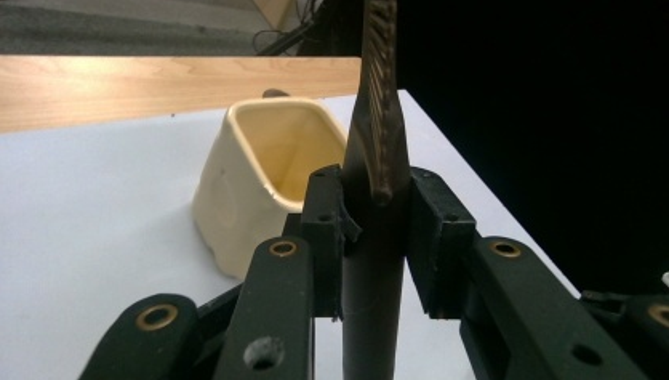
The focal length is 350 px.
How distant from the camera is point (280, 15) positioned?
6.017ft

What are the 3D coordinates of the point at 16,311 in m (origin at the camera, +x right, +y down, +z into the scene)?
(-0.175, 0.067, 0.189)

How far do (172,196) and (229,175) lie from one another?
0.096m

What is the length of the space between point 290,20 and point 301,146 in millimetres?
1846

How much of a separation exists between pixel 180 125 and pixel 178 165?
0.154 feet

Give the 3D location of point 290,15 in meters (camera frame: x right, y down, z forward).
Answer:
(-0.237, -0.940, 1.858)

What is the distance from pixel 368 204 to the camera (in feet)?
0.298

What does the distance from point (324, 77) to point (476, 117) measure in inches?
31.41

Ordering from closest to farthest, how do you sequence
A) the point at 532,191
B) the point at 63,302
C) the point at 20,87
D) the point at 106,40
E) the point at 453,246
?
the point at 453,246 < the point at 63,302 < the point at 20,87 < the point at 532,191 < the point at 106,40

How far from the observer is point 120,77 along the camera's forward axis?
34.3 cm

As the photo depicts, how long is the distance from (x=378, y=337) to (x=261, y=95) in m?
0.379

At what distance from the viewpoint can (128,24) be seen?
1.328m

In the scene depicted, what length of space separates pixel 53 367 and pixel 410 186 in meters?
0.215

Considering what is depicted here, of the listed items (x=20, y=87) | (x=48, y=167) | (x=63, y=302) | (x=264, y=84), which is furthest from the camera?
(x=264, y=84)

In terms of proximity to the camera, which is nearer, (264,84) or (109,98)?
(109,98)

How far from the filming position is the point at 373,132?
8.8 cm

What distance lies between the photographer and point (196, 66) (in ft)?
1.333

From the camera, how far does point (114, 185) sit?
0.840ft

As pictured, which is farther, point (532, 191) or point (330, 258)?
point (532, 191)

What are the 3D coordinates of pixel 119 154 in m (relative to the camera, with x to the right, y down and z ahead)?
(-0.170, -0.028, 0.272)

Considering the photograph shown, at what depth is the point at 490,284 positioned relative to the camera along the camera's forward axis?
6.6 cm

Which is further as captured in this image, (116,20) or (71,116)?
(116,20)

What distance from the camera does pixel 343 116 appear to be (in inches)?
18.01
